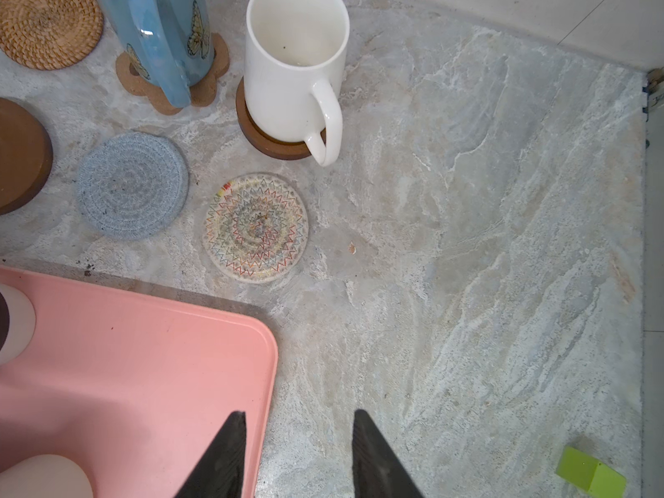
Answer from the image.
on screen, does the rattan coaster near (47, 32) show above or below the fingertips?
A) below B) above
B) above

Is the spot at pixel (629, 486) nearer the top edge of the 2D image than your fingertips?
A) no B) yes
A) no

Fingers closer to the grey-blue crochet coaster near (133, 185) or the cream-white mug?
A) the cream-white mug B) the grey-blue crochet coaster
A) the cream-white mug

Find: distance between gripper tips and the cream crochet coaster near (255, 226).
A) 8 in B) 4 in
A) 8 in

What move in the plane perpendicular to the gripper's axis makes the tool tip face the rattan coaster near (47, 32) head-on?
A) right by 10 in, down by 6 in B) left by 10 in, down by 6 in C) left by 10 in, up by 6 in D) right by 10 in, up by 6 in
C) left by 10 in, up by 6 in

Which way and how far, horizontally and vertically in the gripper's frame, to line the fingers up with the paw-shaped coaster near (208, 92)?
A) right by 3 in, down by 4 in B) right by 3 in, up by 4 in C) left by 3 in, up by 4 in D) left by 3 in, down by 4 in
C) left by 3 in, up by 4 in

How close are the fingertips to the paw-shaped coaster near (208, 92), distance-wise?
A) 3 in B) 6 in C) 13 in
C) 13 in

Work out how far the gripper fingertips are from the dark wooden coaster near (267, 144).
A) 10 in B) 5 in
A) 10 in

